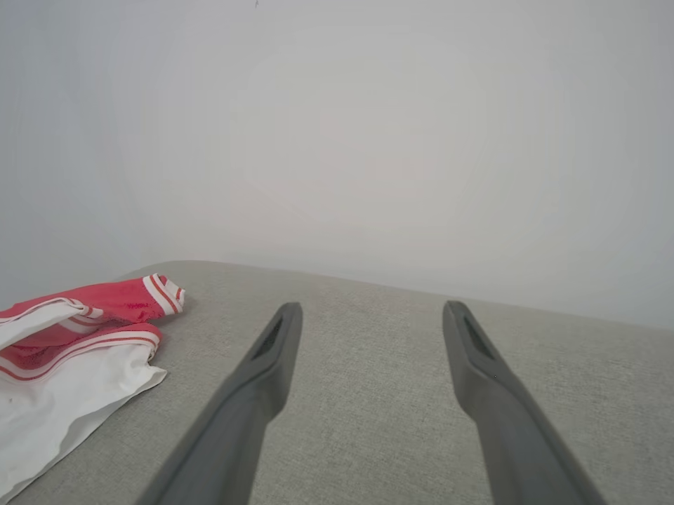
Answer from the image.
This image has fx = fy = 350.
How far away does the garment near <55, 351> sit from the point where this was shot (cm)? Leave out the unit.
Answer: 33.2
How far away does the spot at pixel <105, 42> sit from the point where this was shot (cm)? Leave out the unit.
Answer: 62.0
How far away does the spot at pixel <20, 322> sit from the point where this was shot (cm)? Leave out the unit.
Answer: 32.0
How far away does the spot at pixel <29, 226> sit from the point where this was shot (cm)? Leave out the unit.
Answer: 83.9
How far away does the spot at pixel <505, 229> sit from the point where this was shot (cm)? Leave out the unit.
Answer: 46.8
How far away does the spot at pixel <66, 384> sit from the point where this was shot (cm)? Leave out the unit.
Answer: 30.8
